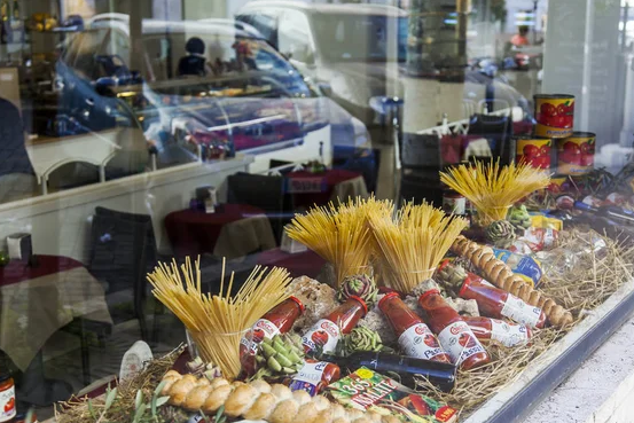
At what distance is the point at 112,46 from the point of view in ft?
28.3

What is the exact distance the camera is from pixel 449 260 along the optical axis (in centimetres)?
201

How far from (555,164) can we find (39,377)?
92.1 inches

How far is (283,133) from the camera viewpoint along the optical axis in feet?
24.6

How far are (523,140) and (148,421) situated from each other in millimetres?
1760

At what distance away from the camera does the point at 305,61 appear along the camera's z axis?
9317mm

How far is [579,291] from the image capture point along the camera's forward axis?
2.18m

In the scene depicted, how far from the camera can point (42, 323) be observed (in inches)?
150

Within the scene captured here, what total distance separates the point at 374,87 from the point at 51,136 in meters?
3.96

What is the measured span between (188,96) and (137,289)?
346 centimetres

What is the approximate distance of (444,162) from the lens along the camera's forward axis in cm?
525

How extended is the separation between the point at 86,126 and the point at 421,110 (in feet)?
11.3

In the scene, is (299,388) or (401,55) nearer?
(299,388)

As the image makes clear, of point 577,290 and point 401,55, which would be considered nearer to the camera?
point 577,290

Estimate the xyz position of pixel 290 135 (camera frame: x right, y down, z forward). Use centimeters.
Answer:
(-24, -69, 760)

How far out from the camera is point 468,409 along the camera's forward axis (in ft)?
5.23

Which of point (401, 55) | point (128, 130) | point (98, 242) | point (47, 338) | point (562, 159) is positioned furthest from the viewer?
point (401, 55)

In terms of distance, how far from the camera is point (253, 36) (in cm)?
870

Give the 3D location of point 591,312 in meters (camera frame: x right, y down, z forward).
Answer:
(0.70, 0.26, 2.13)

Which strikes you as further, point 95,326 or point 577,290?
point 95,326

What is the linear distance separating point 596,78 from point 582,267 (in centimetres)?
169

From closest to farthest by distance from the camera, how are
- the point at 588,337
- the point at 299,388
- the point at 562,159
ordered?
the point at 299,388 → the point at 588,337 → the point at 562,159

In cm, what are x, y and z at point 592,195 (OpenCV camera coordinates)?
(92, -5, 279)
